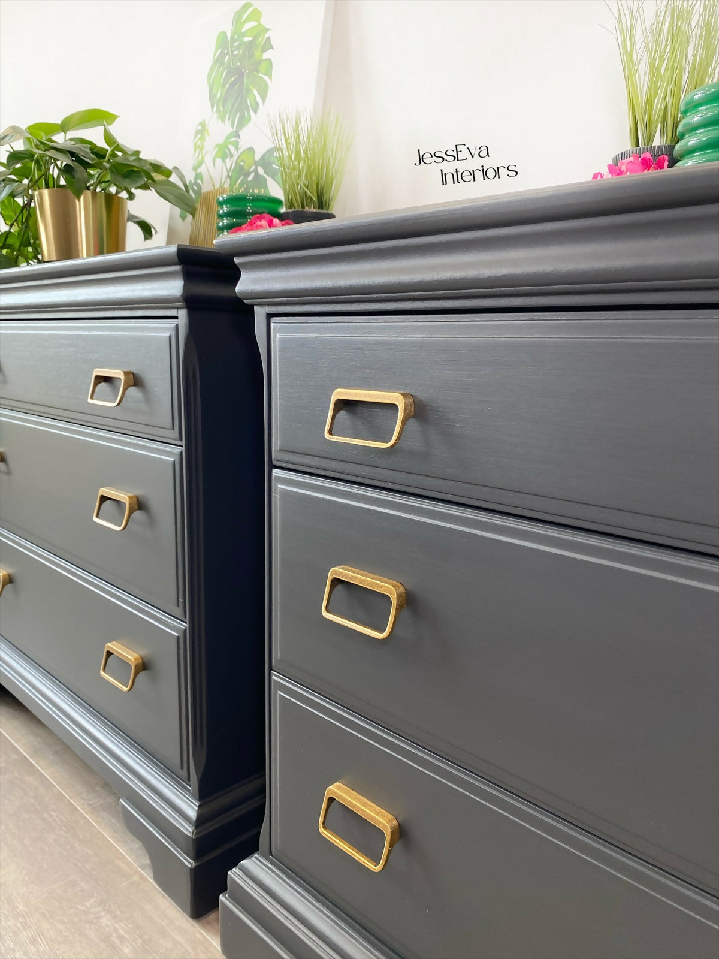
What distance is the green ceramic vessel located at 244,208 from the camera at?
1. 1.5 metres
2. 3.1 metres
1
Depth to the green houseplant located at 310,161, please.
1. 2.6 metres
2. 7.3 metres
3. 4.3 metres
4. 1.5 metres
4
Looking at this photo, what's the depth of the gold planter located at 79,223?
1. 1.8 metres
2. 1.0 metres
1
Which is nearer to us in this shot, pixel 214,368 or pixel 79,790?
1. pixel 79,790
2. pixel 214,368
2
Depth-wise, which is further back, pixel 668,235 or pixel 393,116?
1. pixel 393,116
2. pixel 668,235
1
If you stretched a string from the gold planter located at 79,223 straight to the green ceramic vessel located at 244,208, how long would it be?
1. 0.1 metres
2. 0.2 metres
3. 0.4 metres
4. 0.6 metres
3
